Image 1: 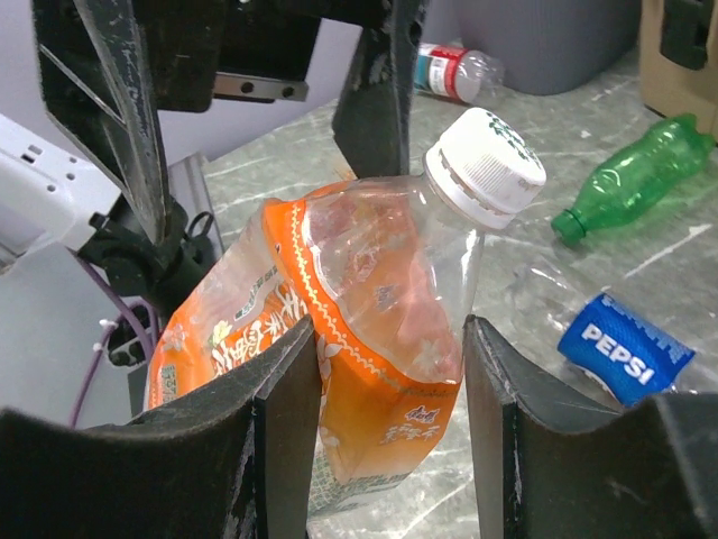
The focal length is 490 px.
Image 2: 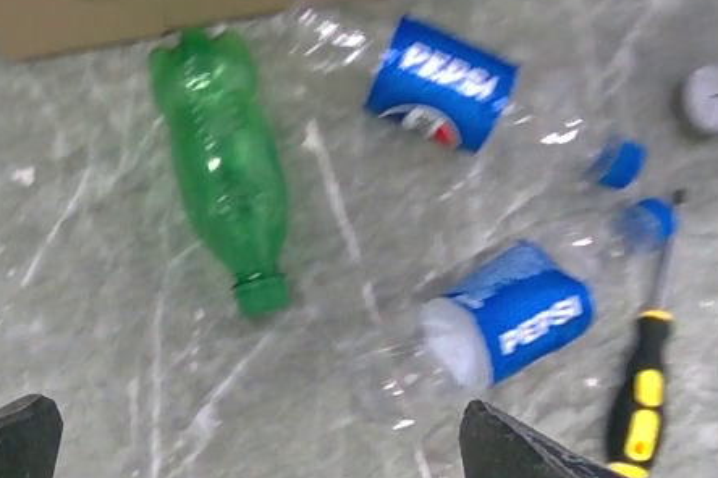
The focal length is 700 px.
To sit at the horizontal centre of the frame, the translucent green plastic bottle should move right.
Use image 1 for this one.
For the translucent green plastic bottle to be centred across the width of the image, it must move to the left.
